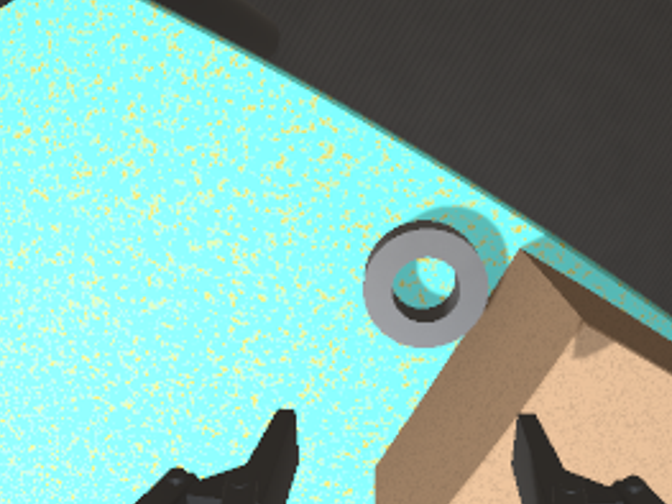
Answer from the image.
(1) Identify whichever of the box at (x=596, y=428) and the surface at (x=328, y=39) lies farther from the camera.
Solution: The surface at (x=328, y=39)
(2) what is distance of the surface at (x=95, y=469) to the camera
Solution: Roughly 32.5 centimetres
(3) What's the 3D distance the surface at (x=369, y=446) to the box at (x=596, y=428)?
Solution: Roughly 14.9 centimetres
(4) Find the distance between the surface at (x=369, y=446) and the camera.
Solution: Roughly 30.3 centimetres
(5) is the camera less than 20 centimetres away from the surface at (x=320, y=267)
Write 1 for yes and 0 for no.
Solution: 0
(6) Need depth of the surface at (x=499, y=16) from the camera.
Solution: Roughly 84.5 centimetres
